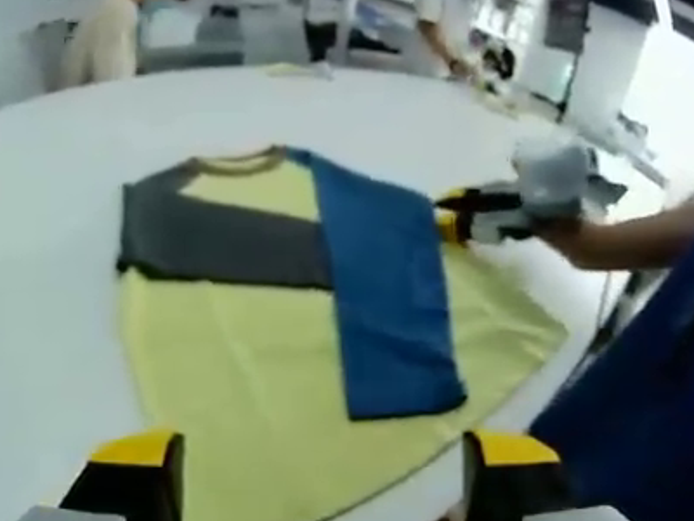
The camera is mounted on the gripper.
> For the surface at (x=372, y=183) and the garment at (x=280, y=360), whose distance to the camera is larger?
the surface at (x=372, y=183)
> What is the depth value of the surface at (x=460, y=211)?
approximately 423 mm
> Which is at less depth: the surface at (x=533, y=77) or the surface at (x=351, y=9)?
the surface at (x=351, y=9)
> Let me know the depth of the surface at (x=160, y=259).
approximately 288 mm
